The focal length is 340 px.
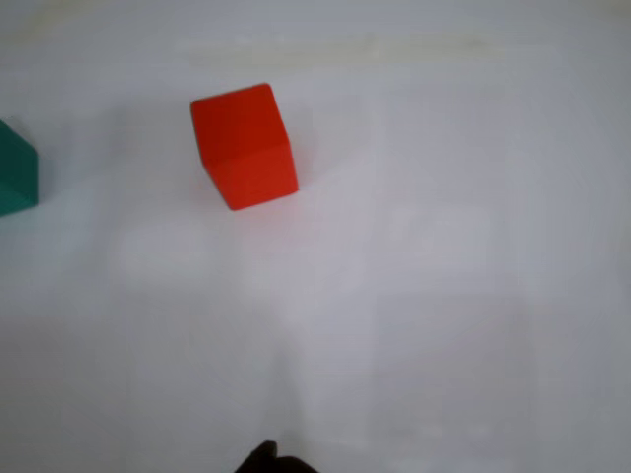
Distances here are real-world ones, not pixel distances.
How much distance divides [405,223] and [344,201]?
0.036 m

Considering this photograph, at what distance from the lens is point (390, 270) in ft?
0.592

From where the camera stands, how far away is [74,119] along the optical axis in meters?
0.217

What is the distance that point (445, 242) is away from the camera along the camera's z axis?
0.185 m

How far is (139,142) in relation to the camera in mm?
211

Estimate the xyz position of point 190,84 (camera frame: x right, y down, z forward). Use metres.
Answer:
(-0.063, -0.113, 0.222)

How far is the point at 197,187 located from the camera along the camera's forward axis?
201mm

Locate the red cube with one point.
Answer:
(244, 146)

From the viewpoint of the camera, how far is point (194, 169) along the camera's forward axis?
20.4cm

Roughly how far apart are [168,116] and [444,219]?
0.581ft

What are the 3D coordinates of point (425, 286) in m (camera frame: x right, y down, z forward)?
(0.071, 0.014, 0.178)

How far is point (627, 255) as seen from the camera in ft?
0.579

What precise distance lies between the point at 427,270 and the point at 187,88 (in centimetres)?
18.5

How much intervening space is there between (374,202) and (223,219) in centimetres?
8.6

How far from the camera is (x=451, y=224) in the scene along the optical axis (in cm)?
18.8
